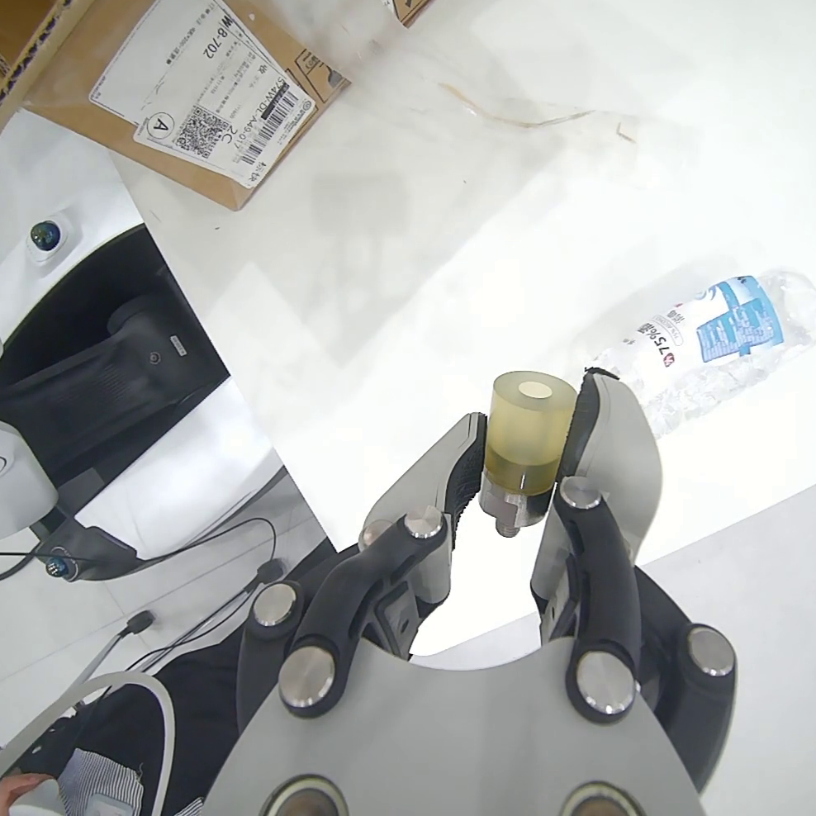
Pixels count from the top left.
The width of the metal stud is 0.8 inches.
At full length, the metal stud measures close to 1.9 inches.
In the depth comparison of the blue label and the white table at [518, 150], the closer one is the blue label.
